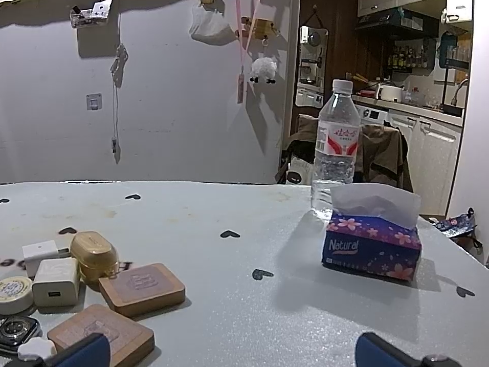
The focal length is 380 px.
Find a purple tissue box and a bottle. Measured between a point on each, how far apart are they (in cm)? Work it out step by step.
Purple tissue box: pixel (371, 245), depth ≈ 42.4 cm
Bottle: pixel (339, 121), depth ≈ 55.6 cm
Gap across the image ≈ 19.1 cm
Depth gap = 55.6 - 42.4 = 13.2 cm
Distance = sqrt(gap across the image^2 + depth gap^2) = sqrt(19.1^2 + 13.2^2) = 23.2 cm
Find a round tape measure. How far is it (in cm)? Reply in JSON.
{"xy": [10, 296], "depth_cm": 32.1}
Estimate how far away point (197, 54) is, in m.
1.159
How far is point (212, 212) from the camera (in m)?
0.607
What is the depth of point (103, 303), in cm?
35.8
